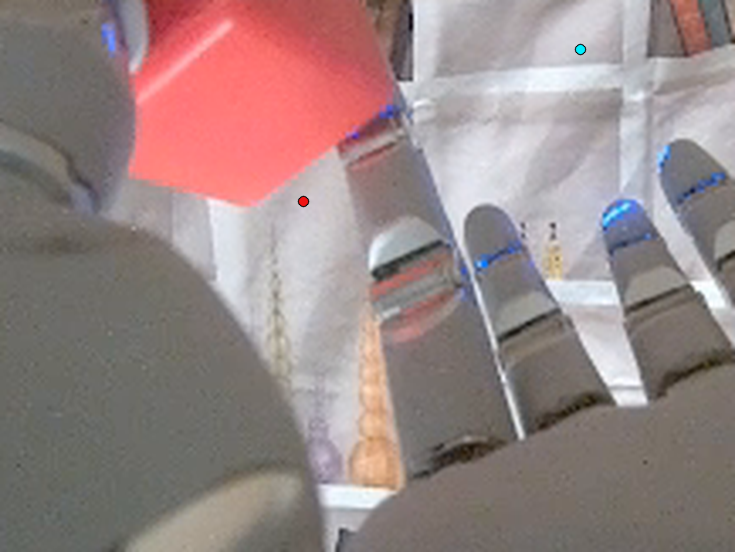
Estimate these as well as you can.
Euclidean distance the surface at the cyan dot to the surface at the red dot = 0.27 metres
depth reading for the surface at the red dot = 0.69 metres
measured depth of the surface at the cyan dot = 0.54 metres
